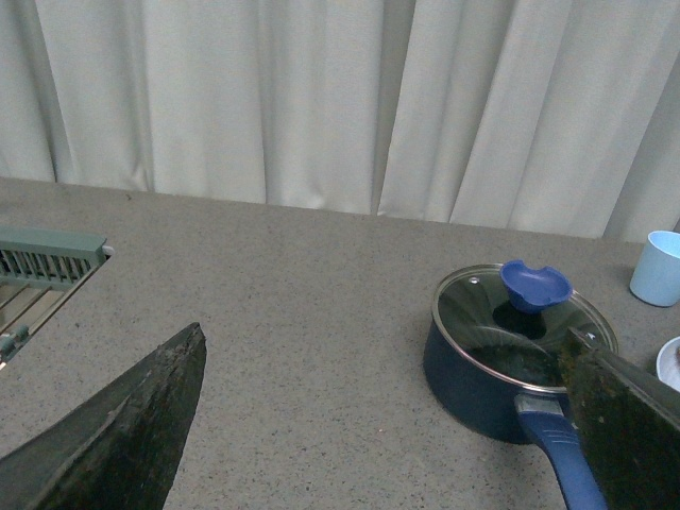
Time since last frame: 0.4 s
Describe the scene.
A dark blue pot with a glass lid, a blue knob and a blue handle sits on a speckled grey-brown surface, with a light blue cup and part of a white dish to its right. A slatted green rack is partly visible at the left edge, and pale curtains hang behind. Two dark gripper fingers reach in from the lower corners.
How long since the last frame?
0.4 s
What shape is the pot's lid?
The pot's lid is round.
Would you say the green dish rack at pixel <43, 272> lies more than 30 centimeters from where the camera is? Answer yes or no.
Yes.
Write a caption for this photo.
A robot gripper's view of a lidded blue pot on a speckled surface in front of pale curtains.
